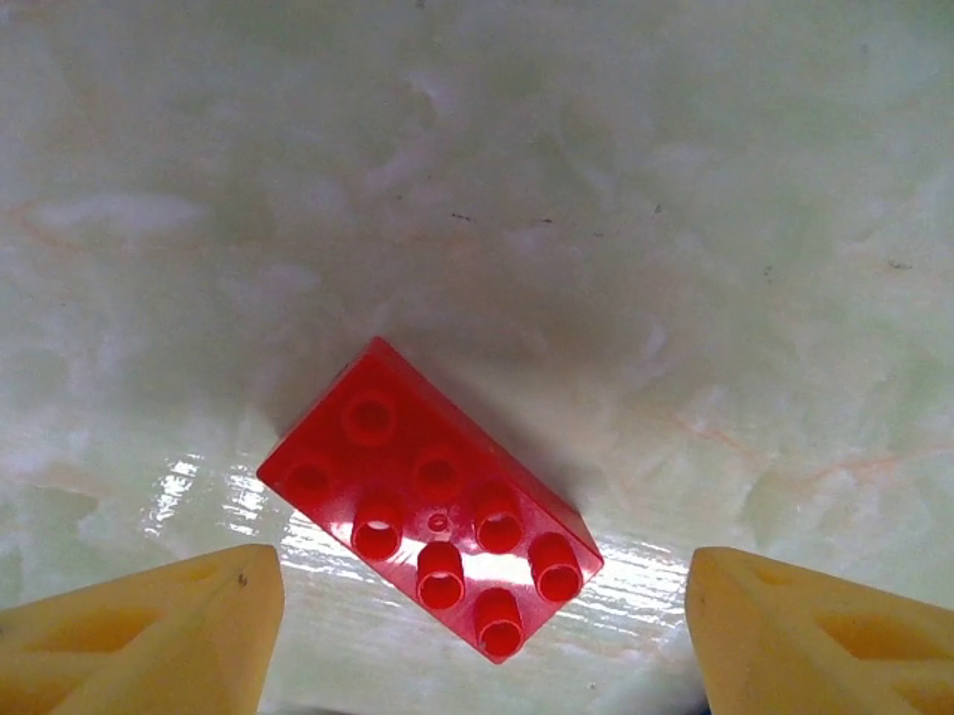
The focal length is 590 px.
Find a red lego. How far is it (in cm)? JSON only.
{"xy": [431, 499], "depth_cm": 10.9}
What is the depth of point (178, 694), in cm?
6.5
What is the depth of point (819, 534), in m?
0.142
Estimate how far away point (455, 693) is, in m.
0.142
